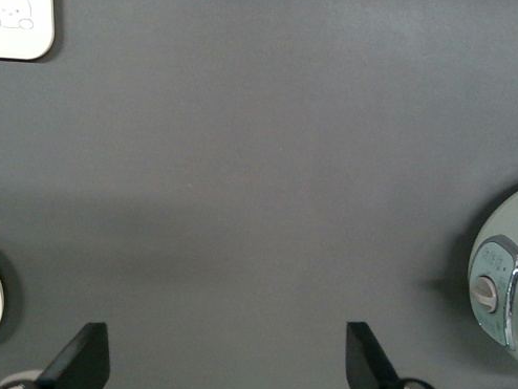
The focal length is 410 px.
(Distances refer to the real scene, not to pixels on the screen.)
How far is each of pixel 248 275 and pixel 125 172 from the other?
210 mm

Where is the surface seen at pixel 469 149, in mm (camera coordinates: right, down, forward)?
(258, -55, 503)

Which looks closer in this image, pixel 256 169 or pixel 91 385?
pixel 91 385

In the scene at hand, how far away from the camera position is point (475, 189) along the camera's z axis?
20.25 inches

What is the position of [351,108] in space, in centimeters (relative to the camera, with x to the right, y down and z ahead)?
(11.2, -10.4, 49.5)

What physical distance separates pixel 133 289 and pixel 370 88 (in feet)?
1.340

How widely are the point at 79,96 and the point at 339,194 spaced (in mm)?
349

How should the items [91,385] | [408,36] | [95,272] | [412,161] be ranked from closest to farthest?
[91,385], [408,36], [412,161], [95,272]

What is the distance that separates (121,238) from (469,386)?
530 millimetres

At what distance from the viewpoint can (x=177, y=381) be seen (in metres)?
0.590

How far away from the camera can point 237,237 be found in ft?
1.761

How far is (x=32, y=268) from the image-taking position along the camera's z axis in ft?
1.821

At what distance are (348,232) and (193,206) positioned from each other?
20.5cm

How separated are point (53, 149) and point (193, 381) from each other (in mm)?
382

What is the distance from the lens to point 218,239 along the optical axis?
538 millimetres

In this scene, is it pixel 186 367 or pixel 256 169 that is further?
pixel 186 367

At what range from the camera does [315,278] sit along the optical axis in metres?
0.547

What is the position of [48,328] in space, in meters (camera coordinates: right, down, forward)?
(-0.307, 0.195, 0.576)

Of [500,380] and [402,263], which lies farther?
[500,380]

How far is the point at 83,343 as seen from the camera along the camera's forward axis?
133 mm

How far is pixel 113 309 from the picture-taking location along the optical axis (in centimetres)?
56.6

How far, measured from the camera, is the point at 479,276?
1.535 feet

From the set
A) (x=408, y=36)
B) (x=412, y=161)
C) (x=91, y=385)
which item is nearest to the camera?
(x=91, y=385)
